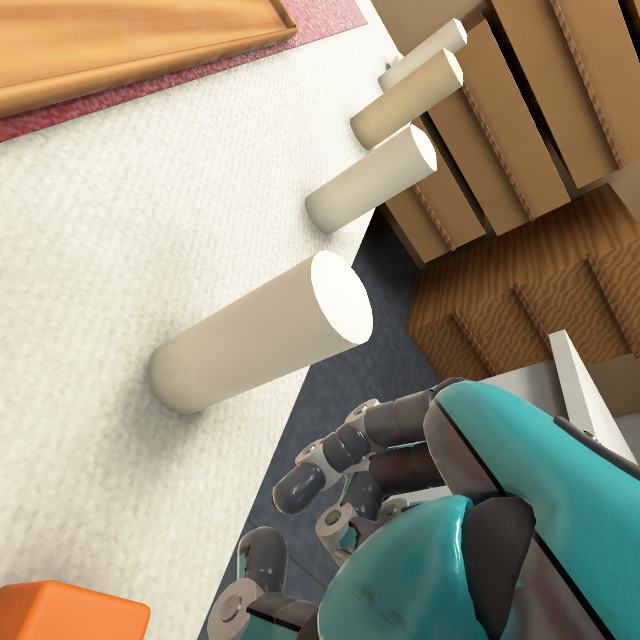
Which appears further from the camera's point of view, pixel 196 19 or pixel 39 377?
pixel 196 19

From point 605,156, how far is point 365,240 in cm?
125.4

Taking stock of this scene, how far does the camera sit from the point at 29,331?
0.786 ft

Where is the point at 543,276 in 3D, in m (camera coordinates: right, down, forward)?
(1.133, -0.220, 2.201)

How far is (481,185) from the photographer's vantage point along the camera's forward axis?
202.2cm

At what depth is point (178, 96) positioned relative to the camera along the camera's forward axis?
0.426 metres

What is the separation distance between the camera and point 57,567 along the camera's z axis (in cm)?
21.0

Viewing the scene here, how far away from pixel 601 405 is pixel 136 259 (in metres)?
1.845

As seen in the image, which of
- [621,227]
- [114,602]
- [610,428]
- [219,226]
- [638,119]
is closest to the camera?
[114,602]

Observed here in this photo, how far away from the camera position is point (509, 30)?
166.6cm

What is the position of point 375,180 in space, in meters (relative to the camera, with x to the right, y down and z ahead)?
(0.063, -0.159, 0.495)

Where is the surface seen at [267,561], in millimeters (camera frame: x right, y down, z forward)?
(-10, 48, 86)

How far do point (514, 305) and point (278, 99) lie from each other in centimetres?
206.8

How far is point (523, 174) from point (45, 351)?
2.121m

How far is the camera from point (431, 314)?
259.2cm

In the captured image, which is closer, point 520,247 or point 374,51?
point 374,51

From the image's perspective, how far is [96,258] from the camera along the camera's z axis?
0.289m

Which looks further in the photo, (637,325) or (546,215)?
(546,215)

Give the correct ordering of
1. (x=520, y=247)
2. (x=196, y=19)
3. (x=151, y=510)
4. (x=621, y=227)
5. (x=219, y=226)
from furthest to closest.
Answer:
(x=520, y=247), (x=621, y=227), (x=196, y=19), (x=219, y=226), (x=151, y=510)

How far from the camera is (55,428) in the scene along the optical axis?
0.232 m

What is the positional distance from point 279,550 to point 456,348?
2647 millimetres

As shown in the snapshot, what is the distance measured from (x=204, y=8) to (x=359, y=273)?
193.7cm

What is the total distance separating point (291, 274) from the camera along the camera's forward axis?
22.5cm
